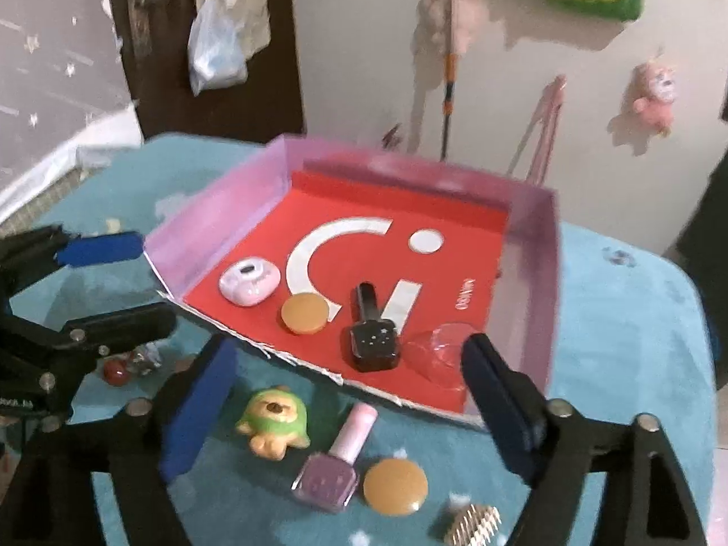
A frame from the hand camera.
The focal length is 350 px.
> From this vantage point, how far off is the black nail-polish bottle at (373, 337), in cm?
approximately 24.1 centimetres
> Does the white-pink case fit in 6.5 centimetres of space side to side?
yes
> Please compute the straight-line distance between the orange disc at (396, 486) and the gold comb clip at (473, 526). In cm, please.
approximately 5.3 centimetres
